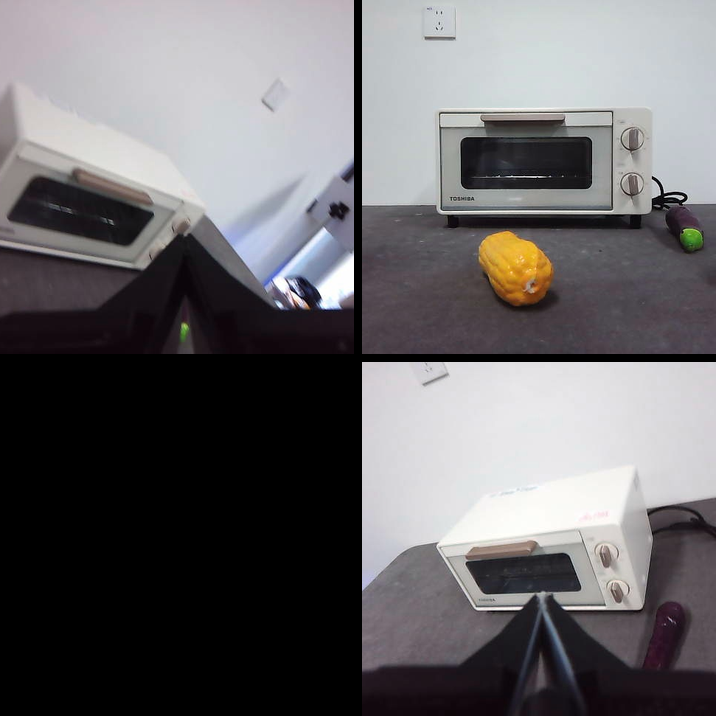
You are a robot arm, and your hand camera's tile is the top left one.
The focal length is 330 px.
The distance between the lens and the spot at pixel (260,209) is 1457 mm.
The distance between the camera and the oven at (74,203) comes out to 508 mm.
The range from the camera to the spot at pixel (224,46) is 900 mm.
Relative to the camera, the spot at pixel (165,112) sits at a depth of 946 mm.
From where the picture was taken, the spot at pixel (192,131) is about 1031 mm away.
In the depth comparison of the spot at pixel (317,197) and the spot at pixel (45,73), the closer one is the spot at pixel (45,73).
The range from the camera to the spot at pixel (223,28) is 869 mm.
